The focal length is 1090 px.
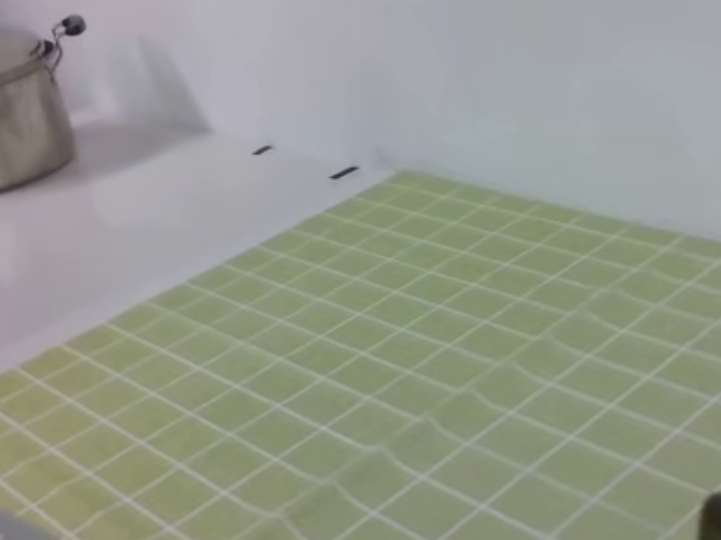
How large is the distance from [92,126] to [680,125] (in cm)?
80.9

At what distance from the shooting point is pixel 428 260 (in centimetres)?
87.8

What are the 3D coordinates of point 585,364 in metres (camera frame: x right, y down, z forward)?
(0.145, 0.061, 0.697)

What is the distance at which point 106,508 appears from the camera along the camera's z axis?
2.110 feet

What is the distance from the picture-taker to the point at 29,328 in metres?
0.891

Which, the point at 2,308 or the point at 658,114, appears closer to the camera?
the point at 658,114

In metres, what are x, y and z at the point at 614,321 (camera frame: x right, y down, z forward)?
(0.173, 0.035, 0.741)

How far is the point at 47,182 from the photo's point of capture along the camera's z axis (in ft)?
3.998

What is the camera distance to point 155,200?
3.660 feet

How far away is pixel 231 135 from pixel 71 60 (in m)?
0.337

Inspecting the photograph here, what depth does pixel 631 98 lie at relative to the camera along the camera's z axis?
830 mm

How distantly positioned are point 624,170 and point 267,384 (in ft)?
1.101

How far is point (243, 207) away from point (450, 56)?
247 mm

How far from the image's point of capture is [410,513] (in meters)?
0.590

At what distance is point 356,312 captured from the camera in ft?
2.682

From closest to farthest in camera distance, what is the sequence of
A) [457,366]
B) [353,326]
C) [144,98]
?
[457,366] < [353,326] < [144,98]

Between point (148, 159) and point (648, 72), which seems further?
point (148, 159)

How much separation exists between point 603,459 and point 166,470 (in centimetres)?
26.4

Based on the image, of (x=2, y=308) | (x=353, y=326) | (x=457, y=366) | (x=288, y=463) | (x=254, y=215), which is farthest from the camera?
(x=254, y=215)

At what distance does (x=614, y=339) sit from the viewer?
0.719 meters

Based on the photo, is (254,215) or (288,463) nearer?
(288,463)

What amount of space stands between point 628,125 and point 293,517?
16.59 inches

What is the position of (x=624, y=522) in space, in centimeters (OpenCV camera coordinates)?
(13.7, 13.0, 55.4)
